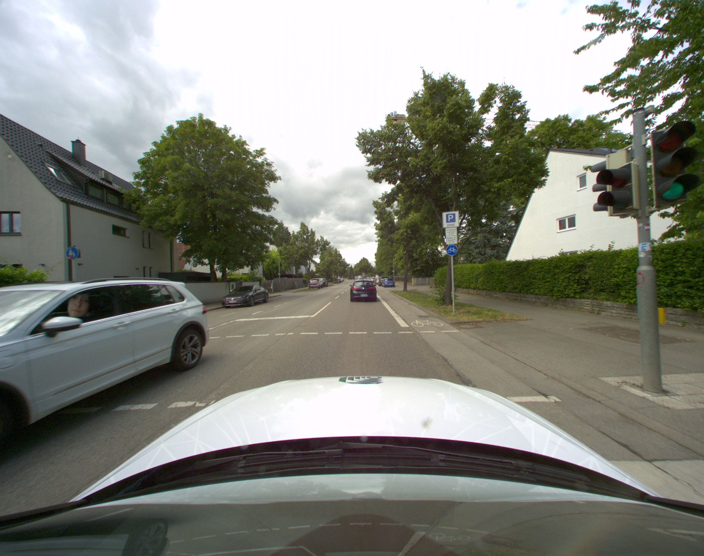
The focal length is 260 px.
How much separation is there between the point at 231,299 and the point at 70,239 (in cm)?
873

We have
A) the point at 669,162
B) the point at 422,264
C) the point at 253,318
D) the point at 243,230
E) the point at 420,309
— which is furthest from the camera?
the point at 422,264

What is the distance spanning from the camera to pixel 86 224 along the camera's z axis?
15364 mm

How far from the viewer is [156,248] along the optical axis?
2208cm

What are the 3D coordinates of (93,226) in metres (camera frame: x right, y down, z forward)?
(-15.92, -2.98, 15.92)

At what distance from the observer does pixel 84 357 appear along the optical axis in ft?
10.5

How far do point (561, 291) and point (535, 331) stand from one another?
4.77 meters

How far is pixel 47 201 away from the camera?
1387 centimetres

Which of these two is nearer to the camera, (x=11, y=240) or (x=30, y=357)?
(x=30, y=357)

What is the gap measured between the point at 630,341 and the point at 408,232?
17.5 meters

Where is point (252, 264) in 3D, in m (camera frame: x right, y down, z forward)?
(-10.06, -1.15, 25.30)

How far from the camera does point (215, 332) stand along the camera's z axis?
555 cm

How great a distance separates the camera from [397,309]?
1273 centimetres

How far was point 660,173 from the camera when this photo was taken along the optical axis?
3101 millimetres

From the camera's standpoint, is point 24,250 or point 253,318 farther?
point 24,250

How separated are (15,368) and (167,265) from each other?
83.6ft

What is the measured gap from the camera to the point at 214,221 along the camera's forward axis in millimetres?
19777

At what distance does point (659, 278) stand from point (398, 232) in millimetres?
16635

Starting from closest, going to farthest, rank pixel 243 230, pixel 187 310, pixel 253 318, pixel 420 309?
pixel 187 310, pixel 253 318, pixel 420 309, pixel 243 230

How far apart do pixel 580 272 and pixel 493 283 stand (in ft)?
20.2

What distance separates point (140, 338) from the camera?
3.71 m

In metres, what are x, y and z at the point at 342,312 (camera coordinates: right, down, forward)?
(-0.64, 1.59, 11.59)

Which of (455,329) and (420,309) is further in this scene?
(420,309)
